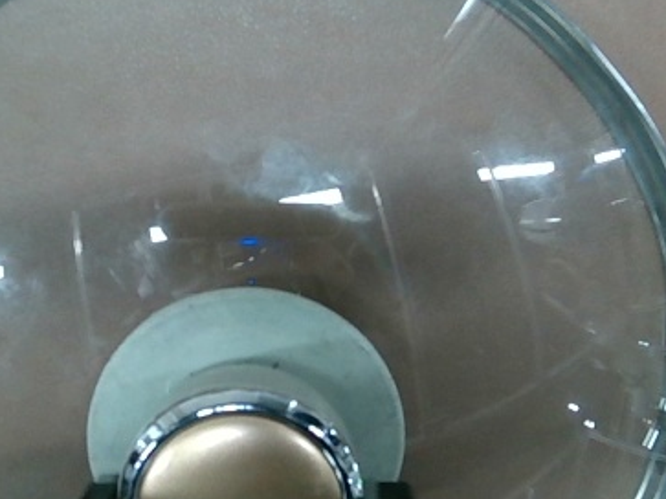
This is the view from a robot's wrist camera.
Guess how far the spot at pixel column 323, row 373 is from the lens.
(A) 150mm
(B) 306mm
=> (A)
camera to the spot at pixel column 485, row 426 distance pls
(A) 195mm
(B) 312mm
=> (A)
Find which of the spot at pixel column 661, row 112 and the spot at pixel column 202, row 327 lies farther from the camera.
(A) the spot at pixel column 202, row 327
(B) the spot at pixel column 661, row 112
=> (B)
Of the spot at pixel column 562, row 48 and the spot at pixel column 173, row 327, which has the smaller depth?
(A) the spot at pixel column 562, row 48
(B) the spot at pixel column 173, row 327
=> (B)
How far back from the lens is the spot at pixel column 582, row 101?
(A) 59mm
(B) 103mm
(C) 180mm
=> (C)
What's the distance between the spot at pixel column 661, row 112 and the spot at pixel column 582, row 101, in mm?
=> 21mm
